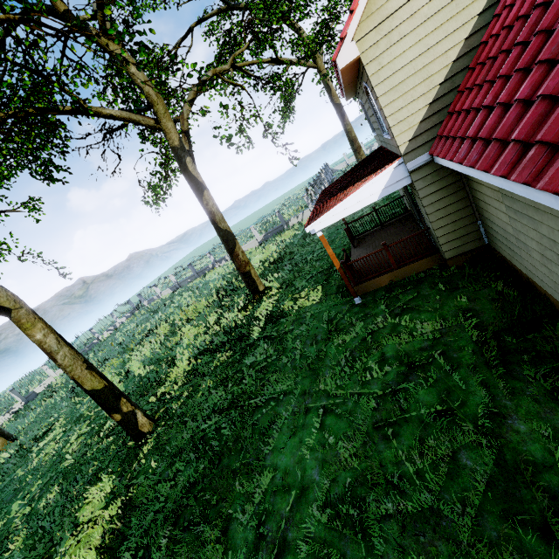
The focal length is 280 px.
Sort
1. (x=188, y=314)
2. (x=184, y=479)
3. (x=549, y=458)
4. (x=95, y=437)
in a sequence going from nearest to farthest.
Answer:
1. (x=549, y=458)
2. (x=184, y=479)
3. (x=95, y=437)
4. (x=188, y=314)

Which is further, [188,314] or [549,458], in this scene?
[188,314]

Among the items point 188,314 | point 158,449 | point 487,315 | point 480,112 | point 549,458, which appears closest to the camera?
point 549,458

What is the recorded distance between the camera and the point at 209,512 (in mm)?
5863

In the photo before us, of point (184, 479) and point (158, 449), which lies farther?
point (158, 449)

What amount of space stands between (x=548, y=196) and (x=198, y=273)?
3326 cm

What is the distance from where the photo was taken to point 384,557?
3.77 m

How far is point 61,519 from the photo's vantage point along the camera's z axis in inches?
324

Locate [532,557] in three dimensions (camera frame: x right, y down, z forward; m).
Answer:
(2.81, 3.09, 3.10)

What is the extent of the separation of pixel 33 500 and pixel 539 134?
17.2 m

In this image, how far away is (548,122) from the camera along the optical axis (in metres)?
3.01

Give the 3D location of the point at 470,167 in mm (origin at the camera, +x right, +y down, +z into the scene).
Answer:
(3081, -1812, 4512)

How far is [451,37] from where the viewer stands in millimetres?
6000

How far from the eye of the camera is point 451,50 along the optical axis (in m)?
6.09

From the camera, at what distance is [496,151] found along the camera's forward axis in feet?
12.8

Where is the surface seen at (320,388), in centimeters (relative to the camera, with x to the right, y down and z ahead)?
(105, 276, 709)

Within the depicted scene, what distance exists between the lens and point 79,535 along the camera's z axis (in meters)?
7.32

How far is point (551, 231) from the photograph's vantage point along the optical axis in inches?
166

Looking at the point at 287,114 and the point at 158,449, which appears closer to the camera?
the point at 158,449

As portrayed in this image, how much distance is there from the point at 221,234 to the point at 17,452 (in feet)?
57.3

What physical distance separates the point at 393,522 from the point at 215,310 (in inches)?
584

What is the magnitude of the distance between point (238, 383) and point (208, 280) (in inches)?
742

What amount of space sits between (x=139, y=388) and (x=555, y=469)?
15123 millimetres
